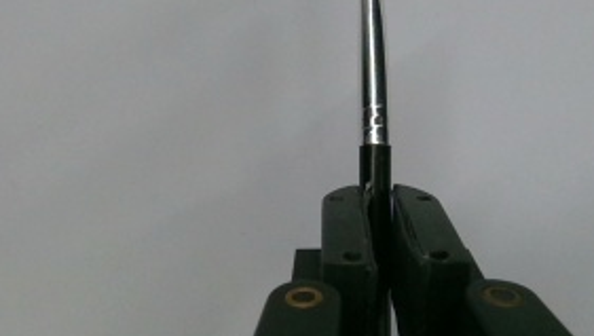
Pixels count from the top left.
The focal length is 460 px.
1. Compare the depth of the spot at <402, 220> and the spot at <91, 201>. Which is farther?
The spot at <91, 201> sits farther back.
2. which one closer to camera, the spot at <290, 309> or the spot at <322, 7>?
Looks like the spot at <290, 309>.
3. How far away does the spot at <244, 119> sit from the point where this was shot?
16.0 cm from the camera.
4. depth of the spot at <43, 208>
15.8 cm from the camera.
